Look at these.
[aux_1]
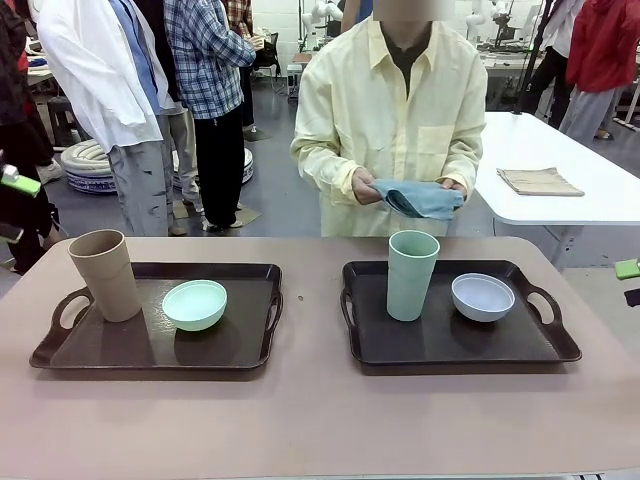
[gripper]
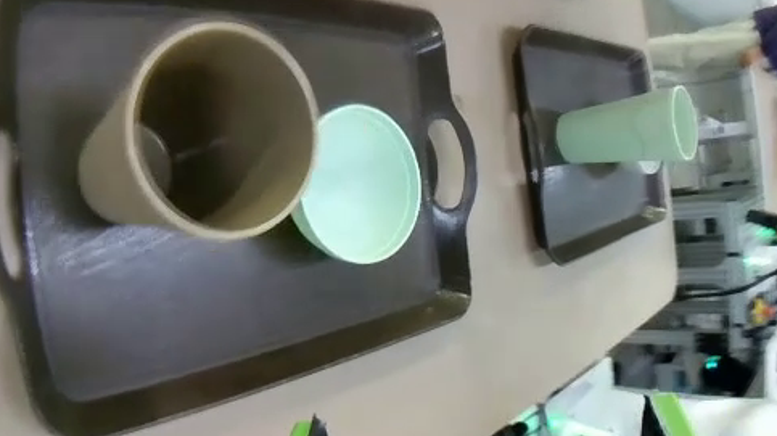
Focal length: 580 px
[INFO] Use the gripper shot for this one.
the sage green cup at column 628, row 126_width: 7.6 cm
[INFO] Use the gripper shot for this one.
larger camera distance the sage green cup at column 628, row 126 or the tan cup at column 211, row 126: the sage green cup
